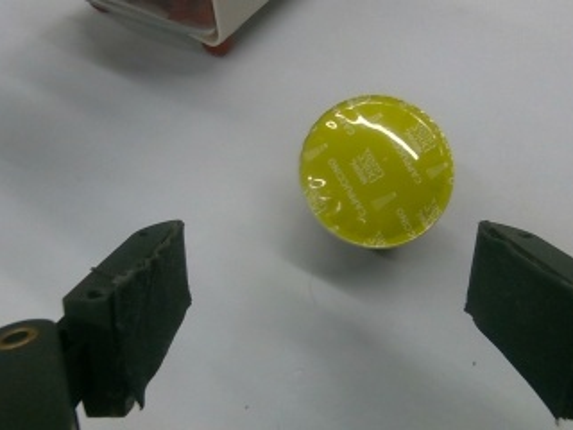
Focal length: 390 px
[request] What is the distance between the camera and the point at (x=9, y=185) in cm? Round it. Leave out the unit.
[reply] 18
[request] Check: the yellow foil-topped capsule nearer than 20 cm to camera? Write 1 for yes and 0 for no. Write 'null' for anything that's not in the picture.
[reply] 1
